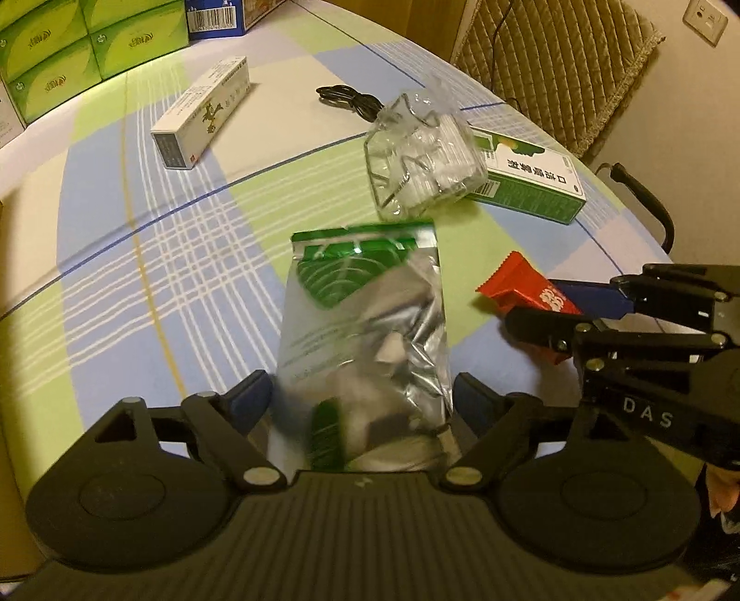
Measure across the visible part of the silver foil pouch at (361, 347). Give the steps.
Actual span ≈ 7.0 cm
Opposite edges: (279, 349), (446, 345)
Span in pixels = √((446 - 279)² + (349 - 345)²) = 167 px
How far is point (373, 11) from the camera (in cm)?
57.8
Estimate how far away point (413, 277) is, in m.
0.14
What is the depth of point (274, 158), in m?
0.24
